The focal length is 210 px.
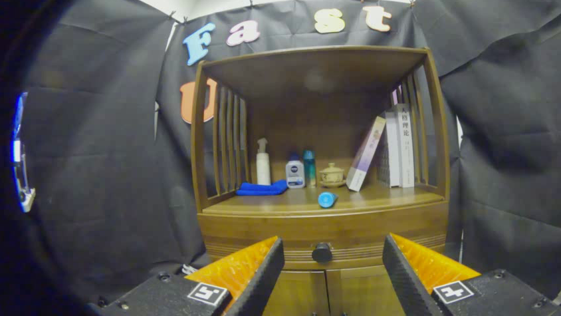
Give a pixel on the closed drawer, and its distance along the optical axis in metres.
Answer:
[324, 229], 0.414 metres

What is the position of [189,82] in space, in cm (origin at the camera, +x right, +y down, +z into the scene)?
(-61.4, -52.9, 119.5)

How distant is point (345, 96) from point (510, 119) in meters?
0.738

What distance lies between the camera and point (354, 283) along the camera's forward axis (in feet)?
1.302

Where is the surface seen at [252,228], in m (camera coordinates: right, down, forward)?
(-0.067, 0.174, 0.443)

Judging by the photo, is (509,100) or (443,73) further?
(443,73)

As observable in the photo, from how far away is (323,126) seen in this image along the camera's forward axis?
78.4 centimetres

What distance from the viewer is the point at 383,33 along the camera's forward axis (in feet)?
3.442

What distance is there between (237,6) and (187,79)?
80.0 cm

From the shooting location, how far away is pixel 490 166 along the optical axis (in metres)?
0.650

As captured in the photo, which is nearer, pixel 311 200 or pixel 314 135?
pixel 311 200

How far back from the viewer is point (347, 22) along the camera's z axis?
1.109m

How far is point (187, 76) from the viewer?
1.201 m

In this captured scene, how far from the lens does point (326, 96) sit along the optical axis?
0.785m

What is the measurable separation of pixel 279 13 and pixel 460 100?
135.8cm

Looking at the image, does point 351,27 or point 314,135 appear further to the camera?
point 351,27

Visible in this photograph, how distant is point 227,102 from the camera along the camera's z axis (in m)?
0.682

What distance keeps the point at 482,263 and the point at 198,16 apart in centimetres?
271.2
